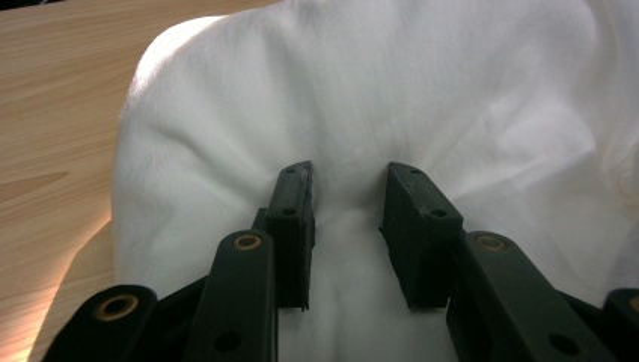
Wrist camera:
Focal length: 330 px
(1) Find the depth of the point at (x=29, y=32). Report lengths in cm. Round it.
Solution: 25 centimeters
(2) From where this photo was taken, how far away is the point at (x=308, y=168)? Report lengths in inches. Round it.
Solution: 4 inches
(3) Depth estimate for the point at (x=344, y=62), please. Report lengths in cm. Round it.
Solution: 10 centimeters
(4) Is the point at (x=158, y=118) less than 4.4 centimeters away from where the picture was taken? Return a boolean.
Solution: false
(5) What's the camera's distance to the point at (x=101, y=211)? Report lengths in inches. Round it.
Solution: 6 inches
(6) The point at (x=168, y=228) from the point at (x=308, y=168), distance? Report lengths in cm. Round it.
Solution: 4 centimeters
